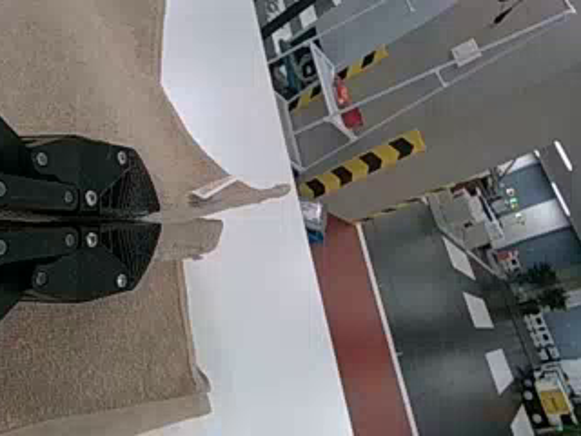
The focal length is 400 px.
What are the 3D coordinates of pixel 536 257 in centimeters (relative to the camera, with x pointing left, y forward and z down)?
(-761.1, 1207.7, 120.6)

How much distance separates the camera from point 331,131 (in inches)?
94.74

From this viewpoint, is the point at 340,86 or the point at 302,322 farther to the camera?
the point at 340,86

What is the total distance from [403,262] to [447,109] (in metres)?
2.187

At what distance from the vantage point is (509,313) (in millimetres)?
9412

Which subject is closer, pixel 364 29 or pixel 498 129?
pixel 498 129

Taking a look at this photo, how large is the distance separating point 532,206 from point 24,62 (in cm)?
1368.3

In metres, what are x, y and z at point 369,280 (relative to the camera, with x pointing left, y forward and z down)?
(-0.601, 3.006, 0.477)

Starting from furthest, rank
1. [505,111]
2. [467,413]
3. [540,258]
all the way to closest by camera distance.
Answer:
[540,258] > [467,413] > [505,111]

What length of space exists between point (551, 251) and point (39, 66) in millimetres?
14243

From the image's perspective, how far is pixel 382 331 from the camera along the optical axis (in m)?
2.813

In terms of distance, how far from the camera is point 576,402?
7.767 m

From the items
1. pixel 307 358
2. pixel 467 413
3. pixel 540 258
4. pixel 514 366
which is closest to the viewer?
pixel 307 358

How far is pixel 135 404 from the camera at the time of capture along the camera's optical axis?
0.816 ft

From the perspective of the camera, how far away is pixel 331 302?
239.5 centimetres

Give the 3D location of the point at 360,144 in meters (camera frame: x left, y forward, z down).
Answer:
(-0.407, 2.296, -0.429)

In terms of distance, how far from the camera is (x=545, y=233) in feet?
38.975

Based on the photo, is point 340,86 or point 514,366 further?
point 514,366

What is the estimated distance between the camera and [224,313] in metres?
0.352

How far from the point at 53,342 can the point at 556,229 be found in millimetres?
14007

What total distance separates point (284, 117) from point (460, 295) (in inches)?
173.13

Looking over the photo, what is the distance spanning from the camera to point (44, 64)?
26.4 centimetres

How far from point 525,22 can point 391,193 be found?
3.914 ft
